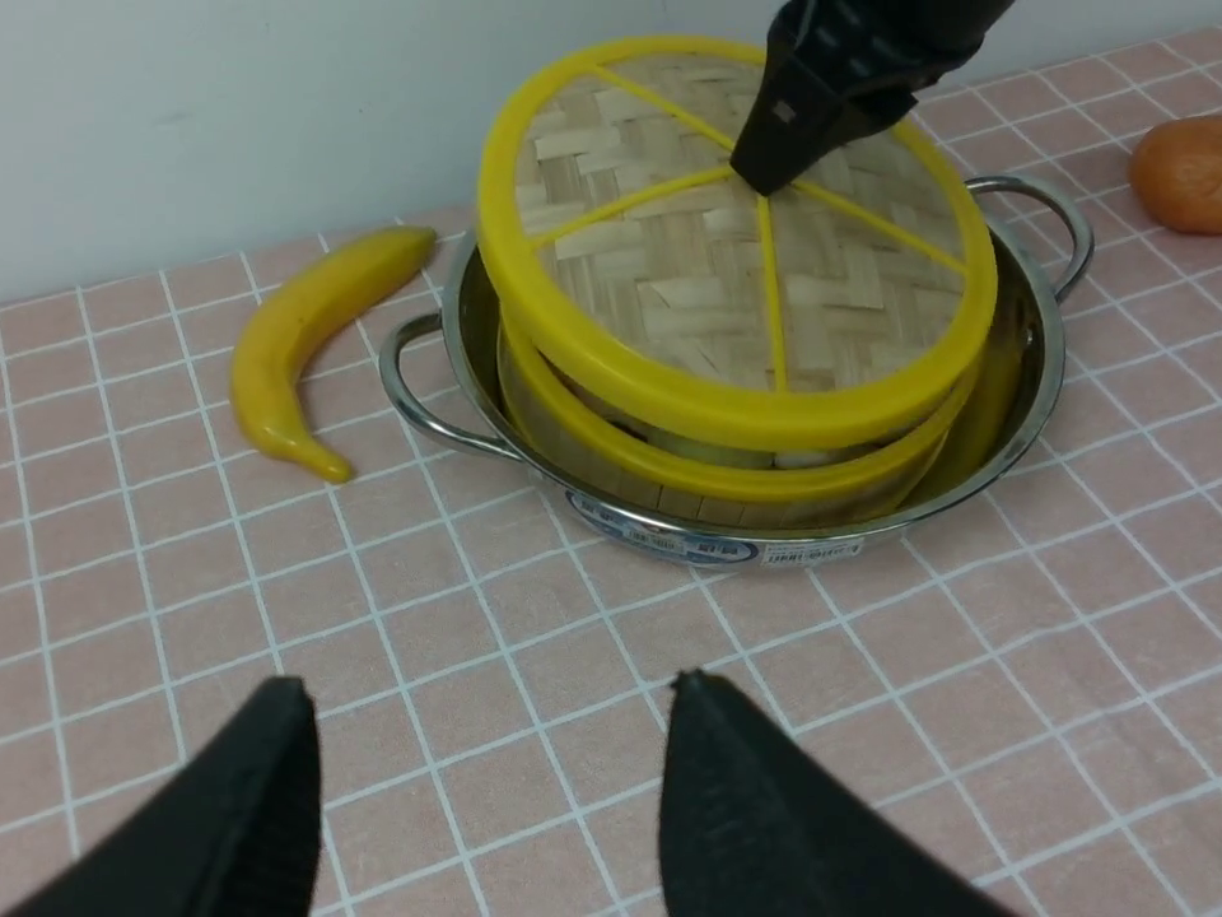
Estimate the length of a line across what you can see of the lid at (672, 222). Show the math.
True span ≈ 21.9 cm
Opposite edges: (490, 134), (970, 366)
Apparent span = √((970 - 490)² + (366 - 134)²) = 533 px
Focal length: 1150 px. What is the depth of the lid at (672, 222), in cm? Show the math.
Depth = focal length · true span / apparent span = 1150 · 21.9 / 533 = 47.3 cm
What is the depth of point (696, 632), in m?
0.499
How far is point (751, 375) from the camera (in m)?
0.445
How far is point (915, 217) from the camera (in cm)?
49.1
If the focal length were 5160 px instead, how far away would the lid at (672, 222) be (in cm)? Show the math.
Depth = focal length · true span / apparent span = 5160 · 21.9 / 533 = 212.0 cm
